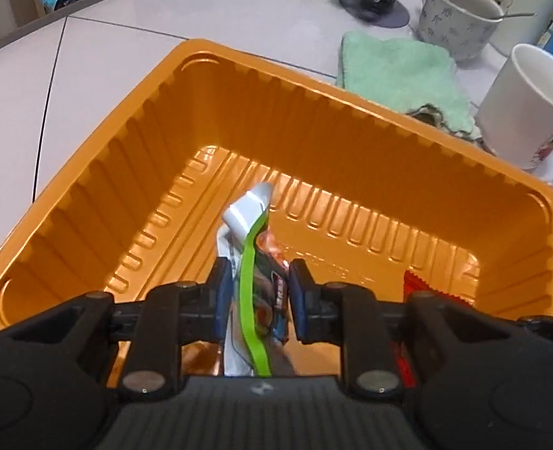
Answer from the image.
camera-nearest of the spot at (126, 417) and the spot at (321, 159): the spot at (126, 417)
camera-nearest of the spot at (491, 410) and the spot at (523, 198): the spot at (491, 410)
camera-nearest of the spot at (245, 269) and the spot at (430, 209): the spot at (245, 269)
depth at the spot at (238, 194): 26.1 cm
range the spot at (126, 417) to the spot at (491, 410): 5.7 cm
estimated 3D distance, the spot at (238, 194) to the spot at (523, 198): 18.8 cm
